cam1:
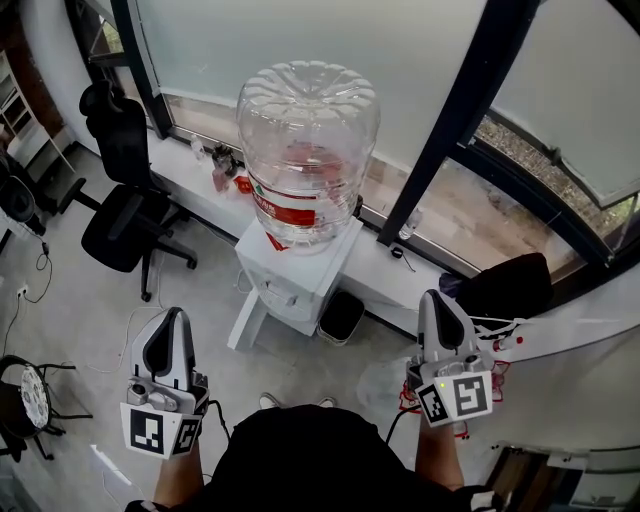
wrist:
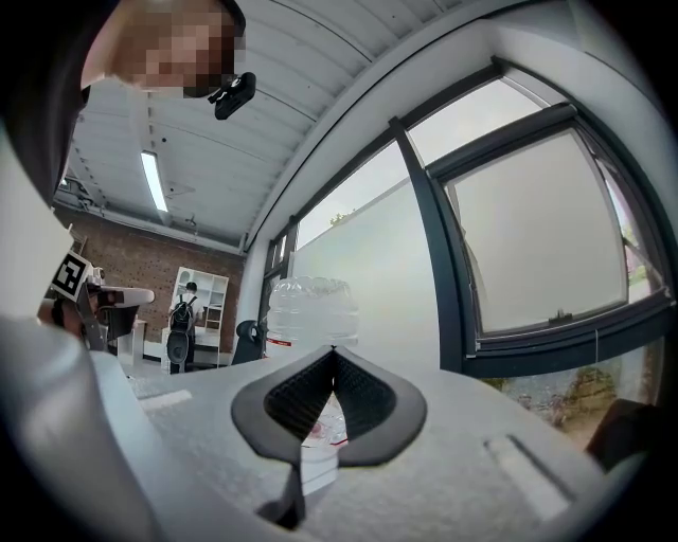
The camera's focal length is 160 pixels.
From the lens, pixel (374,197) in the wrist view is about 1.06 m away.
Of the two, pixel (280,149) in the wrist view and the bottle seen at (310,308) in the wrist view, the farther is pixel (280,149) in the wrist view.
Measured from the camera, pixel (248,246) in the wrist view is 3.19 m away.
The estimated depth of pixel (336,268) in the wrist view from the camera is 1.21 m.
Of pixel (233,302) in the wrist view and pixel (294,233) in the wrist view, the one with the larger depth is pixel (233,302) in the wrist view.
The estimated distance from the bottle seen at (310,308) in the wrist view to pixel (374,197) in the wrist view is 0.98 m.
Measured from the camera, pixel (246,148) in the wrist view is 1.37 m away.
